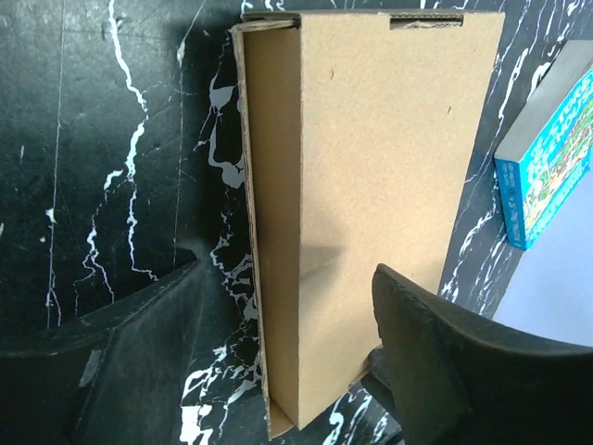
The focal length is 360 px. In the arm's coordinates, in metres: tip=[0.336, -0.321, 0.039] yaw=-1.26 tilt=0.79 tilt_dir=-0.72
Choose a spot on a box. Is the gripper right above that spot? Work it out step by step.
Box: at (363, 101)
Spot straight below the gripper: (285, 271)
Error right in the picture ≈ 0.028 m
Error up in the picture ≈ 0.065 m
Picture right, in the arm's axes = (cos(yaw), sin(yaw)) = (cos(-1.26), sin(-1.26)) = (0.306, -0.952)
Picture up, in the arm's axes = (-sin(yaw), cos(yaw)) = (0.952, 0.306)
Move = error right × picture right + error up × picture up = 0.028 × (0.306, -0.952) + 0.065 × (0.952, 0.306) = (0.070, -0.007) m
Goal = tip + move = (0.336, -0.321) + (0.070, -0.007) = (0.406, -0.328) m
Length of the move = √(0.070² + (-0.007)²) = 0.070 m
Lined up (within 0.02 m)? 0.070 ≥ 0.02, so no
